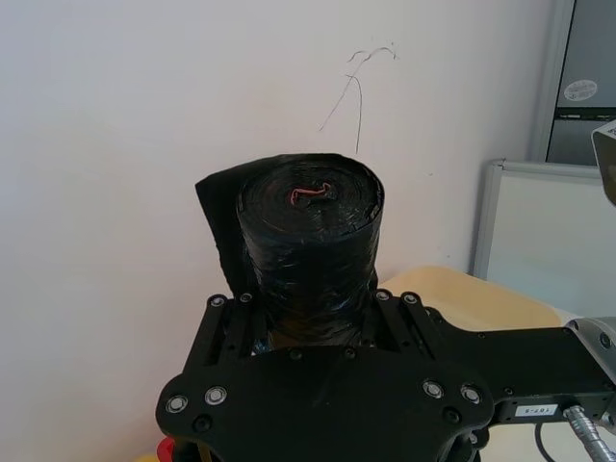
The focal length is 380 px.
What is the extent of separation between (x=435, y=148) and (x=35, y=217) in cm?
64.0

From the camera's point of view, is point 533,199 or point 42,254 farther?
point 533,199

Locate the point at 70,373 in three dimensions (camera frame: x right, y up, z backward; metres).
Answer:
(-0.230, -0.138, -0.365)

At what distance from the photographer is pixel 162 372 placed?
0.433m

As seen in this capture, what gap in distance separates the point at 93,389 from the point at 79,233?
0.165 m

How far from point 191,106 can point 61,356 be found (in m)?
0.272

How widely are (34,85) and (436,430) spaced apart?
353 mm

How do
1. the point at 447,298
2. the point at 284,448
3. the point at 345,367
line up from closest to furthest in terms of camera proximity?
the point at 284,448, the point at 345,367, the point at 447,298

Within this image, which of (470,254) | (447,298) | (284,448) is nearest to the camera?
(284,448)

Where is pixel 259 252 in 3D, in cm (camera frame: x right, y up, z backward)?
(-1.6, -0.7, -12.9)

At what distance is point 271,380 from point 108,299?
12.88 inches

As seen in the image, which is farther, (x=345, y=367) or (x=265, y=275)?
(x=265, y=275)

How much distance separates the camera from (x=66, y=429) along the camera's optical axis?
14.73 inches

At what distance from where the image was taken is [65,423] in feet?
1.223

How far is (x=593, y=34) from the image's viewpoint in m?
0.947

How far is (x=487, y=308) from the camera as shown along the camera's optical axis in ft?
2.161

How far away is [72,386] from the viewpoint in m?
0.369

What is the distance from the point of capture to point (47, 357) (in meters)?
0.348

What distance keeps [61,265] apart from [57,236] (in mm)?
27

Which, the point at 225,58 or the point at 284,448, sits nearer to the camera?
the point at 284,448

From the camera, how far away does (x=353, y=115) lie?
21.18 inches

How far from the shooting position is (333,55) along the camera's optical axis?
483 mm

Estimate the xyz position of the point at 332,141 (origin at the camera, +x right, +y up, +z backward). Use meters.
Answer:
(0.035, 0.126, -0.523)
